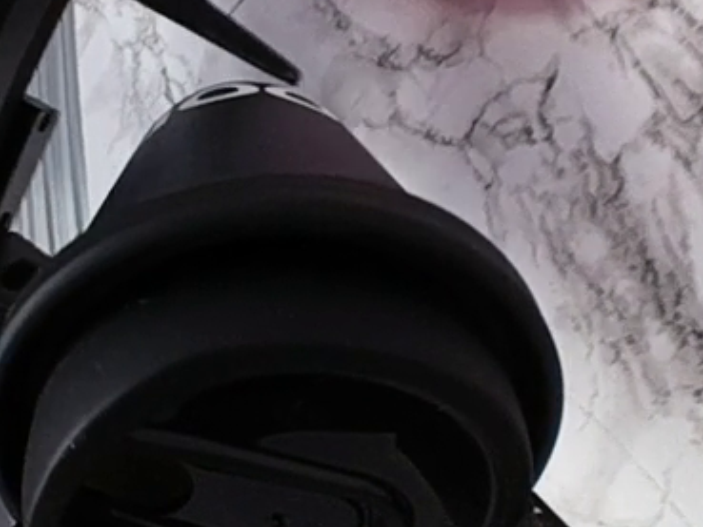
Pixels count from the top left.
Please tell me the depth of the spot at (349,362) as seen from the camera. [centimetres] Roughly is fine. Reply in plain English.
The z-distance from the camera to the spot at (349,362) is 7 centimetres.
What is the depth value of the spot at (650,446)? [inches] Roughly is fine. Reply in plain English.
The spot at (650,446) sits 8 inches from the camera.
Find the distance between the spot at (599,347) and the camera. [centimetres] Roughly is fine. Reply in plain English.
The distance between the lens and the spot at (599,347) is 21 centimetres.
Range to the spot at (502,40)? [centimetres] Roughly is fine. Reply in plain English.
The spot at (502,40) appears at a camera distance of 24 centimetres.
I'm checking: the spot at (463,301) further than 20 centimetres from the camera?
no
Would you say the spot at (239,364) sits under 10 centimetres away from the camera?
yes
